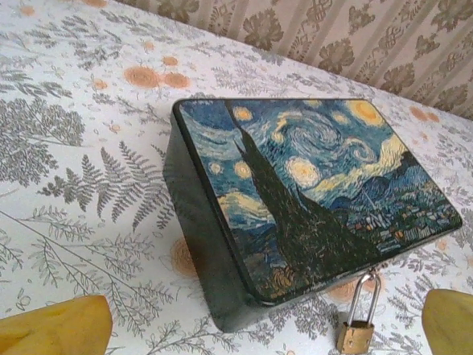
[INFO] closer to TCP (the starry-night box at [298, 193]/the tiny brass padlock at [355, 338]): the starry-night box
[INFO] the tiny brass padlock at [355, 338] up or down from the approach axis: down
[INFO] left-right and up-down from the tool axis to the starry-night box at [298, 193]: 2.7 cm right, 3.5 cm down
